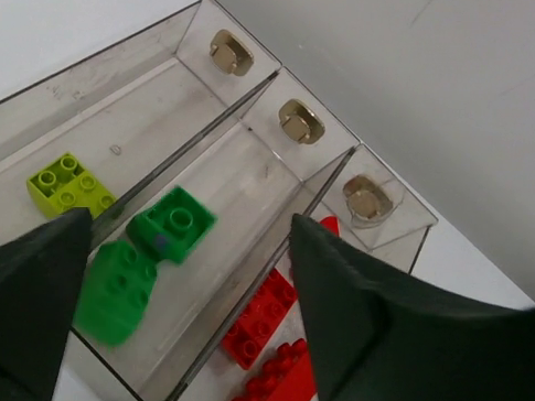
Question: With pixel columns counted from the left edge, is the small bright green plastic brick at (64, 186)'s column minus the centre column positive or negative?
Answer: Negative

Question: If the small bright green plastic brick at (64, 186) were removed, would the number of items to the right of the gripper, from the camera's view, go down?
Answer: No

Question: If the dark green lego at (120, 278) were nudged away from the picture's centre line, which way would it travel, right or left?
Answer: Left

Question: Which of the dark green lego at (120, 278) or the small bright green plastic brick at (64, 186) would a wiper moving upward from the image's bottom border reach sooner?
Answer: The dark green lego

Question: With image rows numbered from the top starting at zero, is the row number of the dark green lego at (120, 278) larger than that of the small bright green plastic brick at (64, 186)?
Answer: Yes

